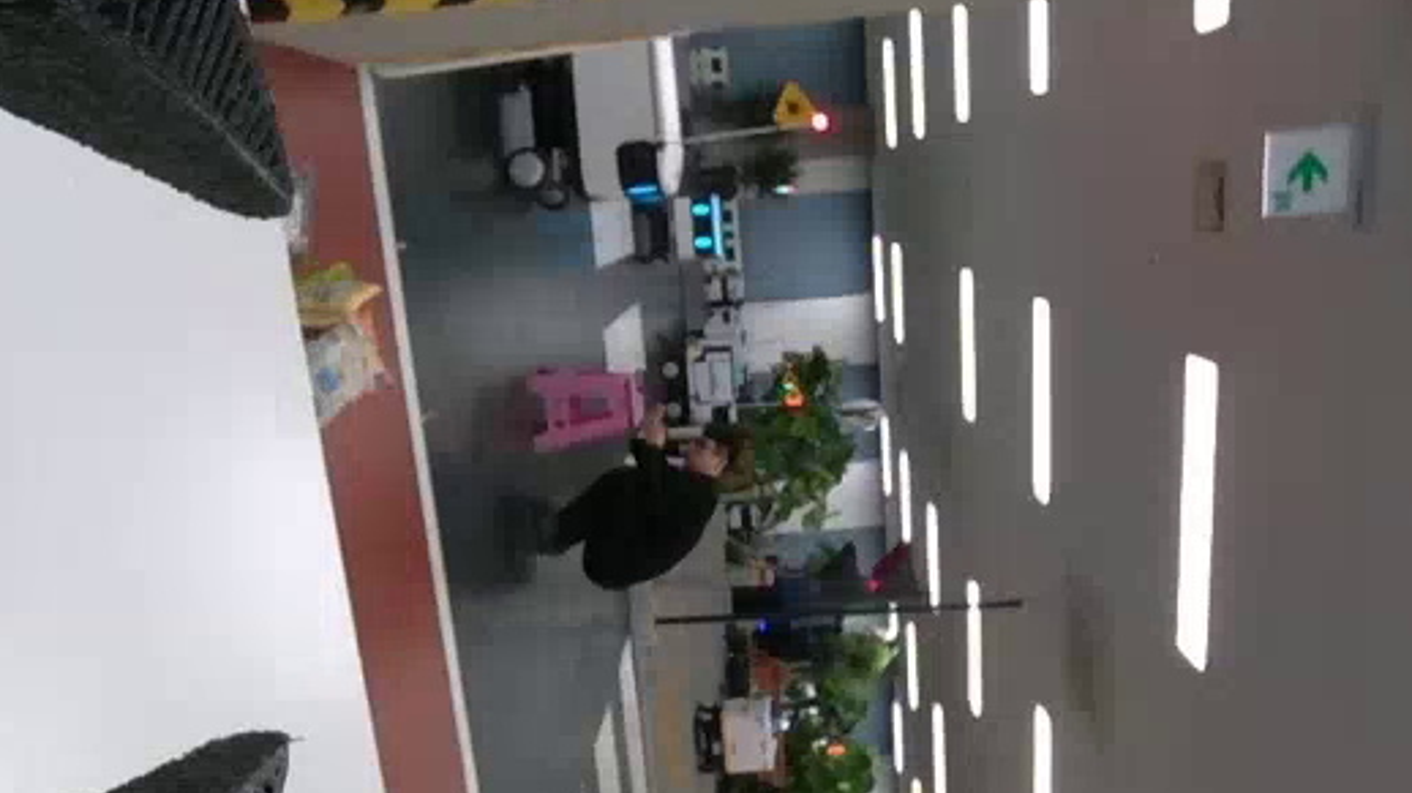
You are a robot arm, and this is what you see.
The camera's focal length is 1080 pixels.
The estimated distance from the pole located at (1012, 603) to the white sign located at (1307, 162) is 510 cm.
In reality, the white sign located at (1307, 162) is 24 cm wide.
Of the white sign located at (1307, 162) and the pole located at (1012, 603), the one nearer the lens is the white sign.
